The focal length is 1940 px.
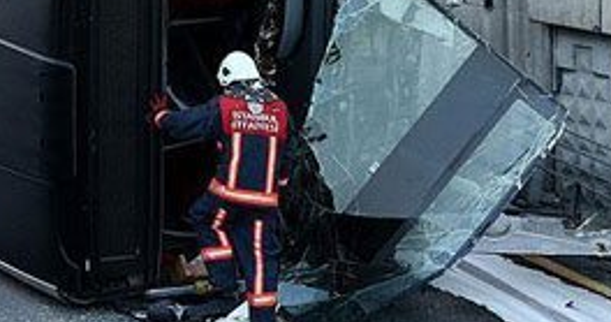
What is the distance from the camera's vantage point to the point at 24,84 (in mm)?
10206

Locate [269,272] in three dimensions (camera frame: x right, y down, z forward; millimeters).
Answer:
(-186, 575, 10082)

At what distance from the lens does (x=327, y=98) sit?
35.6 ft

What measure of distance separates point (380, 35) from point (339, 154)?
2.31ft

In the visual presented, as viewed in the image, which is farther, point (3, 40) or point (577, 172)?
point (577, 172)

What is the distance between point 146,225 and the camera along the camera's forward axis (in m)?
10.5

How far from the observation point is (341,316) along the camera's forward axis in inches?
418

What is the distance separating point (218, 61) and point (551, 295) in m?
2.36

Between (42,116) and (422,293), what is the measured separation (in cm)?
256

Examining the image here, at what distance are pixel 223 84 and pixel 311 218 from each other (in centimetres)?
121

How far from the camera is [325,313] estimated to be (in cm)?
1062

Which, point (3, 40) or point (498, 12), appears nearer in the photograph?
point (3, 40)

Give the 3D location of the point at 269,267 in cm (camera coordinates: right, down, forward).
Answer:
(-19, 55, 1007)

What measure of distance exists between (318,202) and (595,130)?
10.00 feet

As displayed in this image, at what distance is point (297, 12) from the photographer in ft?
35.0

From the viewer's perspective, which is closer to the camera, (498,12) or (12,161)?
(12,161)

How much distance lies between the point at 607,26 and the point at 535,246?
1.83m

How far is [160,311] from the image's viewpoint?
33.8ft

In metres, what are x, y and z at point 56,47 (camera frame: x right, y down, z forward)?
(-1.29, -0.59, 10.04)

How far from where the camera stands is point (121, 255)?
34.3ft

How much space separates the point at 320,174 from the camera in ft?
35.8
